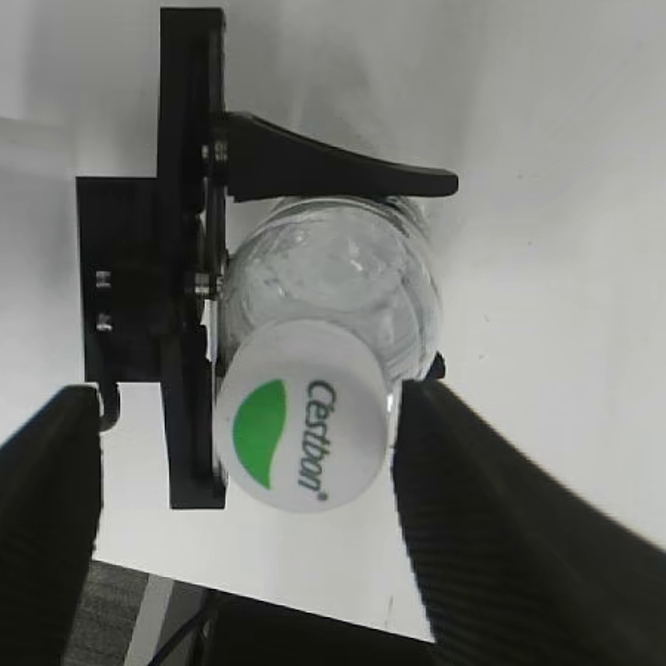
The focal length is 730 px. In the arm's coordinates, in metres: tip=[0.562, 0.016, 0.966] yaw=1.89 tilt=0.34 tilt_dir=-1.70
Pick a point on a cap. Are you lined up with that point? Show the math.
Cap: pixel (301, 429)
Where the gripper would land: (265, 410)
Error right in the picture: about 0.007 m
Error up in the picture: about -0.002 m
Picture right, in the arm's axes = (cos(yaw), sin(yaw)) = (cos(1.89), sin(1.89)) = (-0.314, 0.949)
Picture up, in the arm's axes = (-sin(yaw), cos(yaw)) = (-0.949, -0.314)
Move = error right * picture right + error up * picture up = 0.007 * (-0.314, 0.949) + (-0.002) * (-0.949, -0.314) = (0.000, 0.007) m
Goal = tip + move = (0.562, 0.016) + (0.000, 0.007) = (0.562, 0.023) m
Length of the move = sqrt(0.000^2 + 0.007^2) = 0.007 m
Lined up (within 0.02 m)? 0.007 < 0.02, so yes
